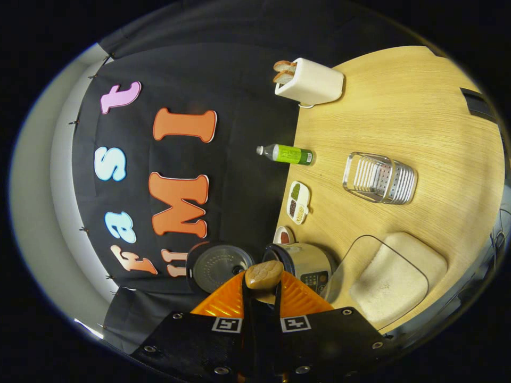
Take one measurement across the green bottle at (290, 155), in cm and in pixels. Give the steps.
Real span ≈ 20.2 cm
Edge pixels: (256, 149), (313, 159)
Span in pixels = √((313 − 256)² + (159 − 149)²) = 58 px
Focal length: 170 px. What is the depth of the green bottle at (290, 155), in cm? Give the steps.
Depth = focal length × real span / span in pixels = 170 × 20.2 / 58 = 59.2 cm
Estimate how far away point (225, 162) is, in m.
0.776
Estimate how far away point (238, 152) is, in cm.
77.1
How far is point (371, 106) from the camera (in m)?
0.299
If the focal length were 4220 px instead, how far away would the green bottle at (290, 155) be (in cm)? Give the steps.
Depth = focal length × real span / span in pixels = 4220 × 20.2 / 58 = 1469.7 cm
